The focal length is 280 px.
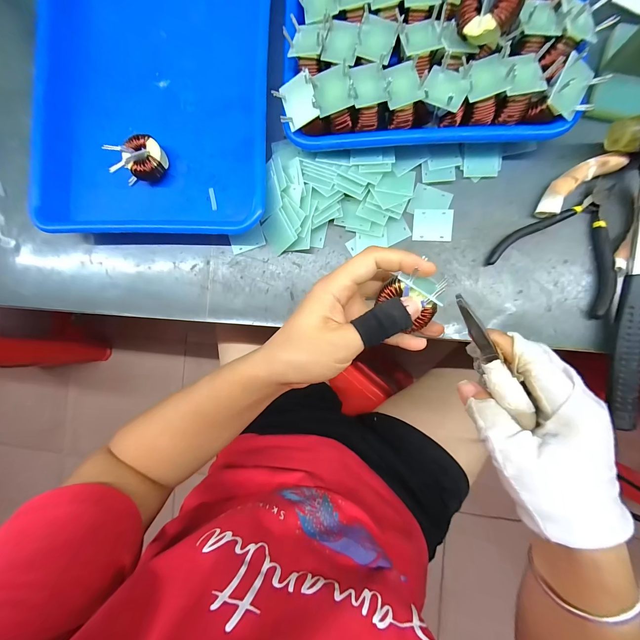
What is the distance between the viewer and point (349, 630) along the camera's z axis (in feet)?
0.591

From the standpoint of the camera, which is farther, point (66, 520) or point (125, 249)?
point (125, 249)

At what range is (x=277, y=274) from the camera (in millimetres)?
281

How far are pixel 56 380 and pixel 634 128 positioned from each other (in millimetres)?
1595

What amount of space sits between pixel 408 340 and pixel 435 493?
1.139 feet

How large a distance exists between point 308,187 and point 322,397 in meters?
0.320

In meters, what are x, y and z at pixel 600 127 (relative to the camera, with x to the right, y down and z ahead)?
(0.246, -0.169, 0.245)

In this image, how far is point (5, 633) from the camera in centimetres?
12.7

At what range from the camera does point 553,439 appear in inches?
6.58

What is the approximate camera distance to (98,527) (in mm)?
190

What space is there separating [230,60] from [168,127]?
0.092 metres

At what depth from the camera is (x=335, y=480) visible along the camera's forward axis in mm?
313

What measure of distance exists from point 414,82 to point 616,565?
0.356m

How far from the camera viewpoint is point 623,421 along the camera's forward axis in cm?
22.8

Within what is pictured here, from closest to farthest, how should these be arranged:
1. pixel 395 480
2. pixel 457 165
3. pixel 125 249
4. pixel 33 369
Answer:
pixel 457 165, pixel 125 249, pixel 395 480, pixel 33 369

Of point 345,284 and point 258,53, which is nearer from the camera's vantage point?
point 345,284

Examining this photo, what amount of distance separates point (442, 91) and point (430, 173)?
0.059m

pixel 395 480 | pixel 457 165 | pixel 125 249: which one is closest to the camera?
pixel 457 165

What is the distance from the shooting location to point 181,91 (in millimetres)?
294

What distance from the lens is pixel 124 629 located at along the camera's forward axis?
14.2 cm

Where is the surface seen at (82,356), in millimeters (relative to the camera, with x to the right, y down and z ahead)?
(-903, 138, 1061)

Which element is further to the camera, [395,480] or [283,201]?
[395,480]

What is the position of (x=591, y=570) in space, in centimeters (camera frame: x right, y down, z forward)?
(16.2, 14.9, 16.6)
